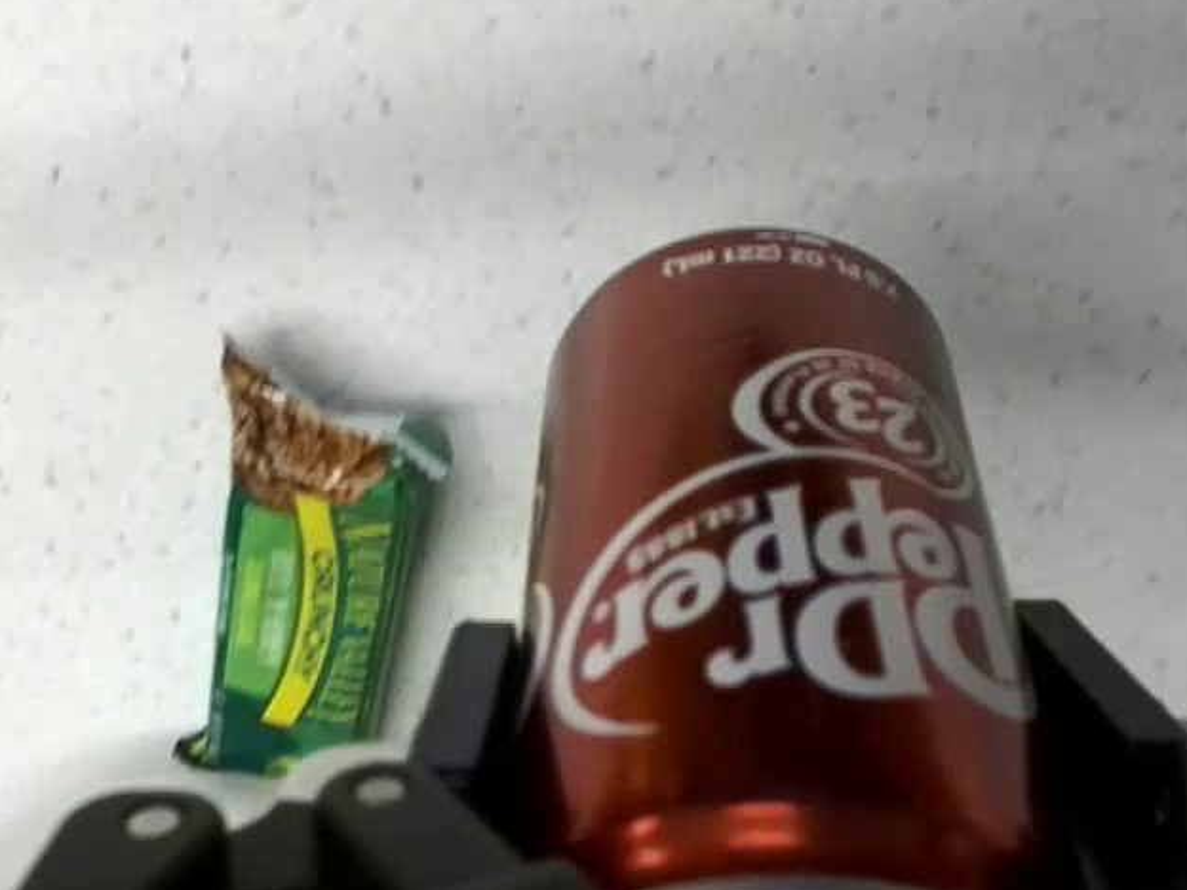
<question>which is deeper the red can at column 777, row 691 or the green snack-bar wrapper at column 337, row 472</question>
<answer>The green snack-bar wrapper sits farther back.</answer>
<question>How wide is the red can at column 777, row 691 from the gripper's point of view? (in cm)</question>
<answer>Best guess: 5.2 centimeters.</answer>
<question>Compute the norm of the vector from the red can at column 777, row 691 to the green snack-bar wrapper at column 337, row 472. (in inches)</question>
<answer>Roughly 7.3 inches.</answer>
